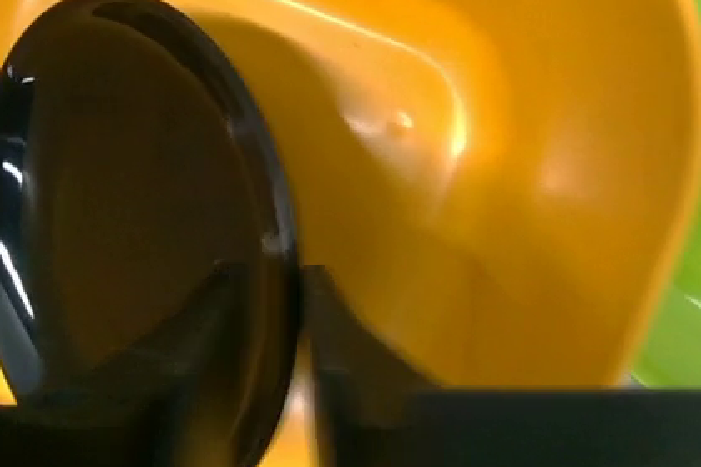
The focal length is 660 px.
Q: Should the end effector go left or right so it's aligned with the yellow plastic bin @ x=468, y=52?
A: right
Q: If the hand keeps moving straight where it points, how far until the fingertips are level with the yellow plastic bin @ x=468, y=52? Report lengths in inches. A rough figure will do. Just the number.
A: 3
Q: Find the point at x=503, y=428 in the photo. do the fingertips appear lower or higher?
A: higher
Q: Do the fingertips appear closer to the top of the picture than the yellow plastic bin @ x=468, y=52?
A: no
